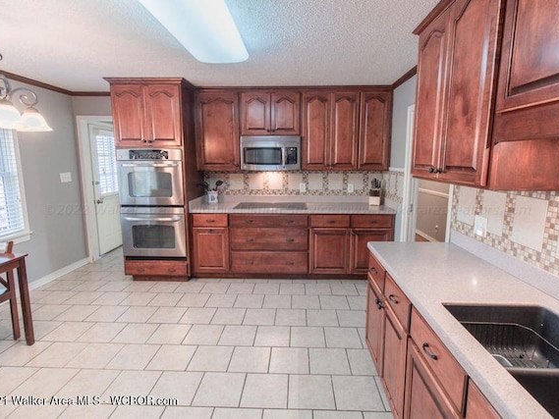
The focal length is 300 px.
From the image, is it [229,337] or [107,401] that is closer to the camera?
[107,401]

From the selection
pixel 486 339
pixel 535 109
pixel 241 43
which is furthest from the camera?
pixel 241 43

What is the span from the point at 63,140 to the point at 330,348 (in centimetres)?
405

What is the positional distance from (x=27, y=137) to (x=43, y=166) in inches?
14.2

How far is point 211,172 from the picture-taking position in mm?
4212

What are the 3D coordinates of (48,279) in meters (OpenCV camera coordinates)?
(-2.81, 0.85, 3.77)

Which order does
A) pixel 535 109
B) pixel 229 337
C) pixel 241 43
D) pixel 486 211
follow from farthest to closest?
pixel 229 337 → pixel 241 43 → pixel 486 211 → pixel 535 109

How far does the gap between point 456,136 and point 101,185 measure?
4.78 metres

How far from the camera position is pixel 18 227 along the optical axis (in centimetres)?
338

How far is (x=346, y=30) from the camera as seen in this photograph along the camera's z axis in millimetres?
2096

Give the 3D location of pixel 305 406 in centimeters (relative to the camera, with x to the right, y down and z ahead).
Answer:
(15, 118, 181)

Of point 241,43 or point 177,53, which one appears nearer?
point 241,43

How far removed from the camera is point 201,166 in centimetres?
392

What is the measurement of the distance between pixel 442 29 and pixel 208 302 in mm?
2968

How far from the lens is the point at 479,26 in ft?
4.12

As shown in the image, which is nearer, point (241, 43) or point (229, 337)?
point (241, 43)

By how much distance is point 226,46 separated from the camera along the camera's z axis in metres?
2.08

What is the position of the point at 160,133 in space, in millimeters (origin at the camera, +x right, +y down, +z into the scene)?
(-1356, -864, 3500)

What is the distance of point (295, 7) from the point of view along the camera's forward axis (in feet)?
5.88

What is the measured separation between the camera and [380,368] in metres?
1.87

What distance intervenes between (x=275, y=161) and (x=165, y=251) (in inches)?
67.8

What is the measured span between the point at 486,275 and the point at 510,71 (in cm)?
98

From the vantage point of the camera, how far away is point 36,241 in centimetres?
360
